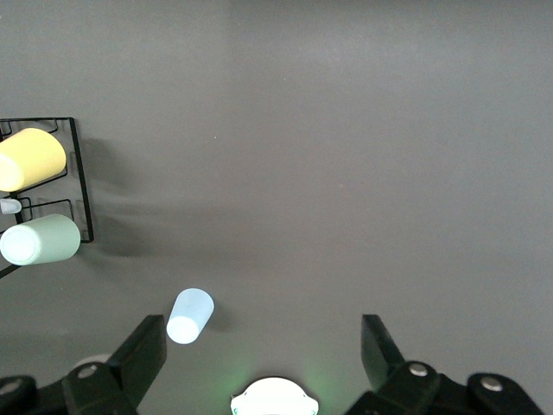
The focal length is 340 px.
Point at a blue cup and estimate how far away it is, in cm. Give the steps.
Location: (191, 316)
Edges: (176, 342), (202, 290)
Span in the image = sqrt((202 - 176)^2 + (342 - 290)^2) = 58 px
Actual span ≈ 10.6 cm
Distance from the camera = focal length * actual span / span in the image = 340 * 10.6 / 58 = 62.1 cm
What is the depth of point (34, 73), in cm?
54.3
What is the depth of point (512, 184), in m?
0.584
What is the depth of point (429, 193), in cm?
59.1
